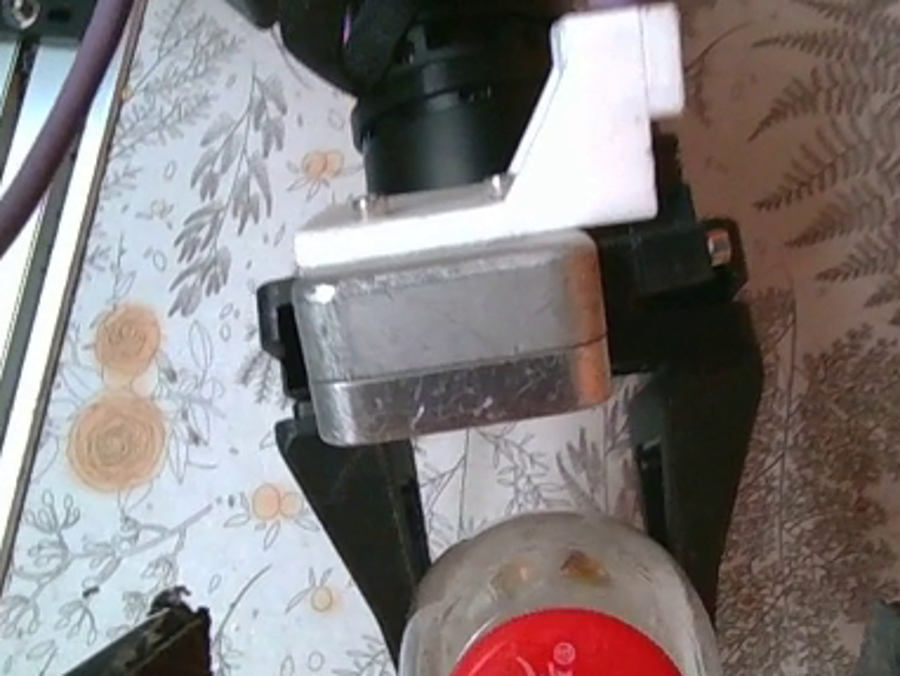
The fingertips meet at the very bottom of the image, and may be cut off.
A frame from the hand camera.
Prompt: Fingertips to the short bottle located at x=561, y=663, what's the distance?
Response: 0.004 m

